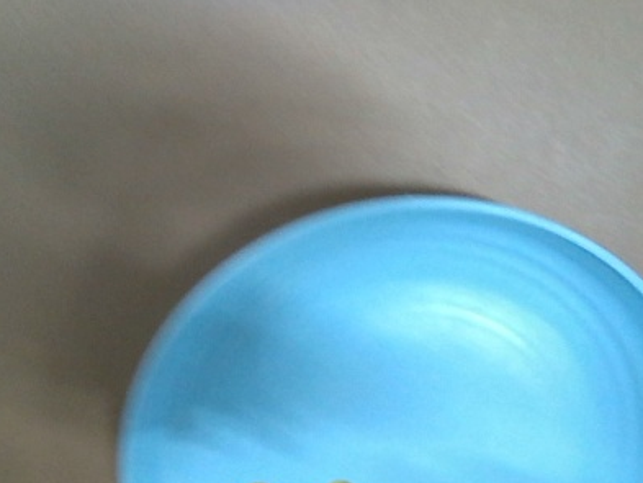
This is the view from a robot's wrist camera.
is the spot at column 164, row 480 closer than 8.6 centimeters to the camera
No
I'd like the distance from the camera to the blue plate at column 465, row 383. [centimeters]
Roughly 21.8 centimeters
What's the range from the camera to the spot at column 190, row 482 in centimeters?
Roughly 22.0 centimeters
